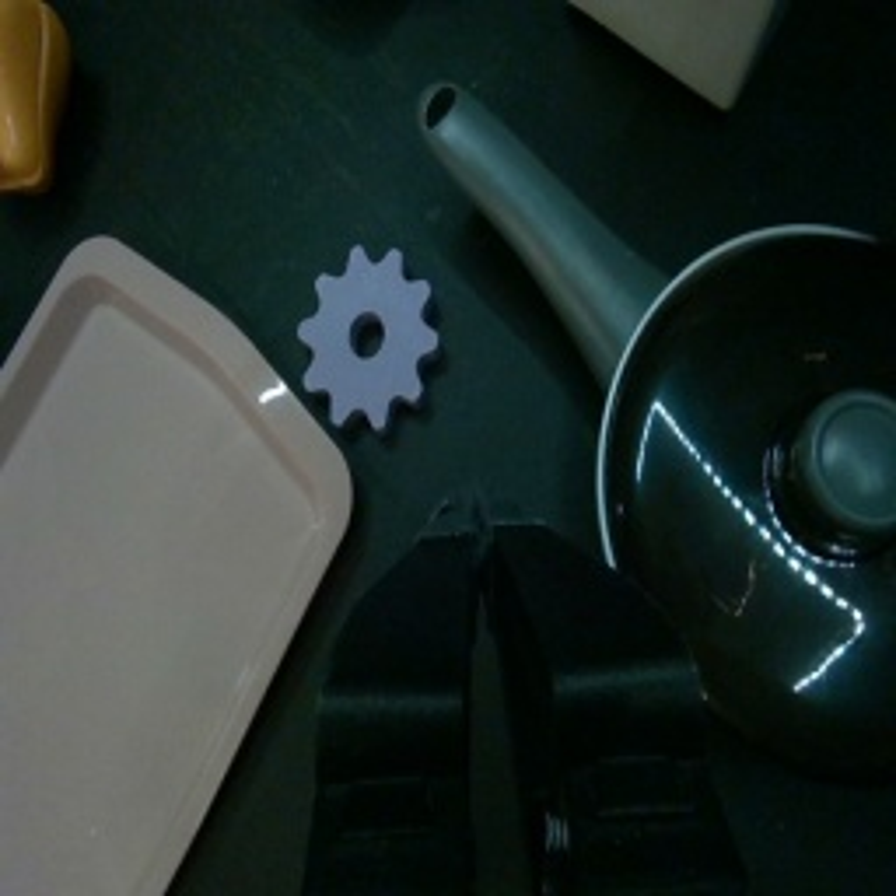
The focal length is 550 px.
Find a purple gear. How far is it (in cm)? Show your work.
Location: (379, 299)
Edge pixels: (298, 331), (434, 343)
Span in the image = sqrt((434 - 298)^2 + (343 - 331)^2) = 137 px
True span ≈ 5.3 cm
Distance from the camera = focal length * true span / span in the image = 550 * 5.3 / 137 = 21.3 cm
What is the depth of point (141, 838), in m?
0.195
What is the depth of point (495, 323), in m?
0.205
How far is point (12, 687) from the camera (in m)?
0.212
